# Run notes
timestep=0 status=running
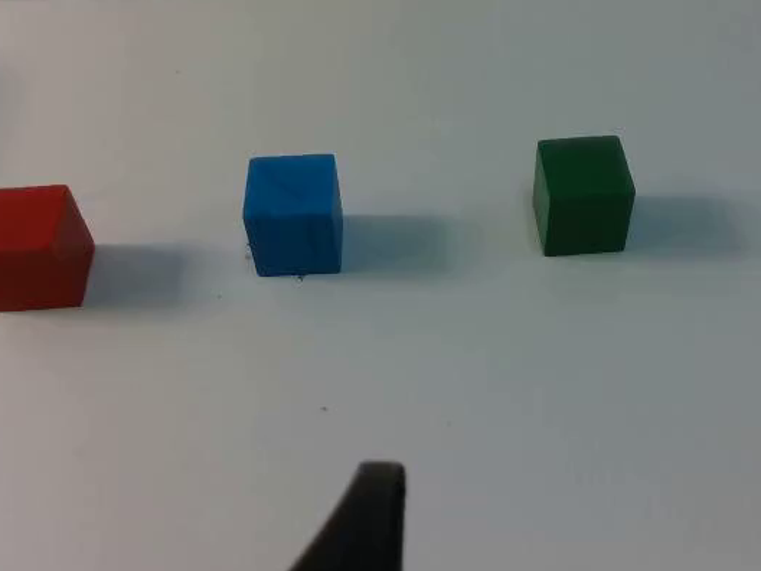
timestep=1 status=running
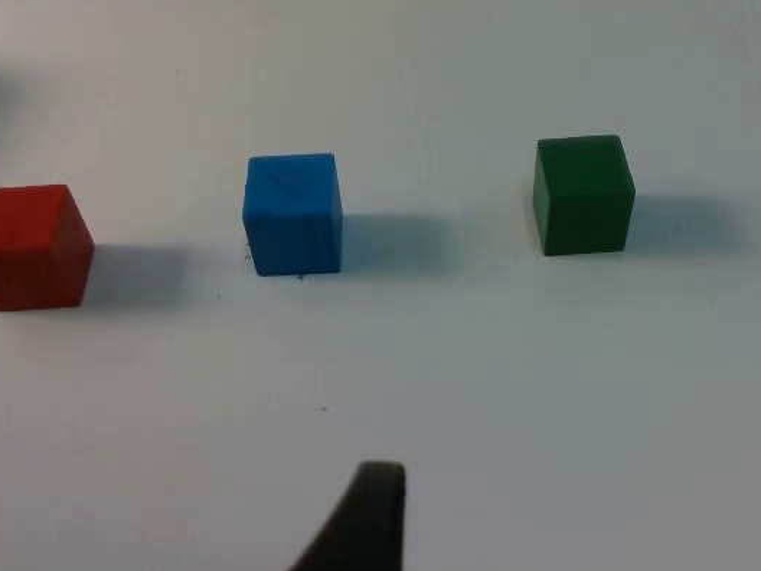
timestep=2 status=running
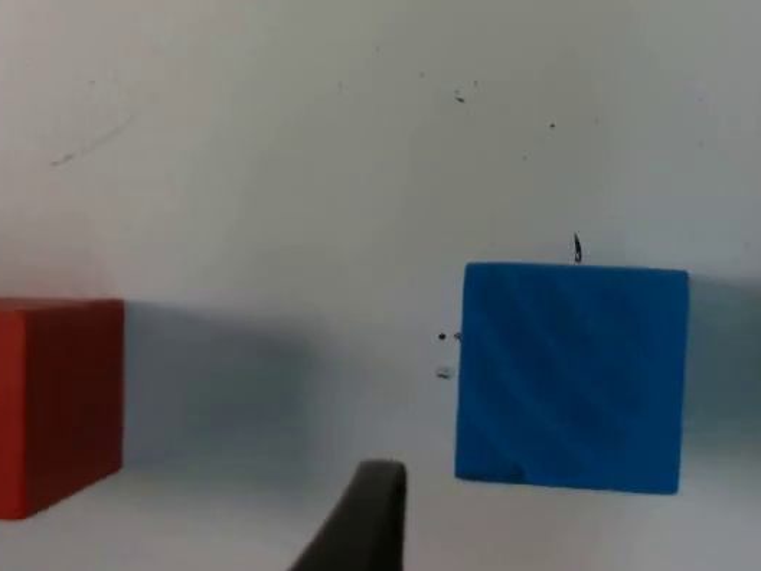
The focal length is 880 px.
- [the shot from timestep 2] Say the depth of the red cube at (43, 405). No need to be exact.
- 21 centimeters
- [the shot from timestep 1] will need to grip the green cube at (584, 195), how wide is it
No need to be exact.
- 6 centimeters
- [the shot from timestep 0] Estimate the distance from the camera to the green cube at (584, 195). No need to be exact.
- 49 centimeters
